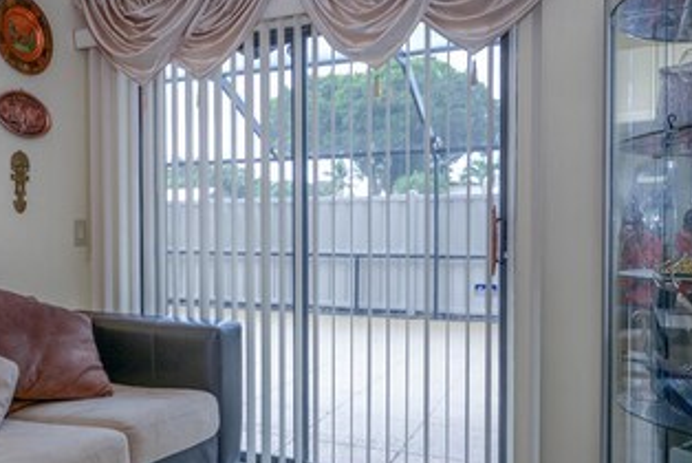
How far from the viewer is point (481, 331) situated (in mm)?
2846

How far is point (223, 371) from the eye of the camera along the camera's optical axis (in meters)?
2.77

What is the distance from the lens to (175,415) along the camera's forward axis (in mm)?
2439

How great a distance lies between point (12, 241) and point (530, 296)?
2.10m

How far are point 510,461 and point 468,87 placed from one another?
141cm

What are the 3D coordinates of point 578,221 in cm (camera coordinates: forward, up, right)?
(275, 2, 80)

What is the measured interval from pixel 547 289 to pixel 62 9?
2.43m

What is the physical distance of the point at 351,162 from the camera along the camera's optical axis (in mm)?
3017

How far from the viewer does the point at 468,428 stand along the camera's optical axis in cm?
278

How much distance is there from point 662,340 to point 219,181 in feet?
5.90

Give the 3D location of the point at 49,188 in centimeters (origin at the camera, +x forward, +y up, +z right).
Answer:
(318, 20, -135)

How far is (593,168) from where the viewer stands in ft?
8.97

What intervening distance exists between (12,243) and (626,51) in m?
2.40

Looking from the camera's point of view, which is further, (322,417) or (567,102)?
(322,417)

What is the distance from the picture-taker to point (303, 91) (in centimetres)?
312

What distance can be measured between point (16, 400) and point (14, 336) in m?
0.23

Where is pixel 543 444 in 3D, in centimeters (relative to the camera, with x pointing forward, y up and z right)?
(277, -79, 72)

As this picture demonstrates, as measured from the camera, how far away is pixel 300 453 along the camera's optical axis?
307cm

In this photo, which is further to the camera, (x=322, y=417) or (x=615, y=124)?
(x=322, y=417)

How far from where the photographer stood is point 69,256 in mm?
3280
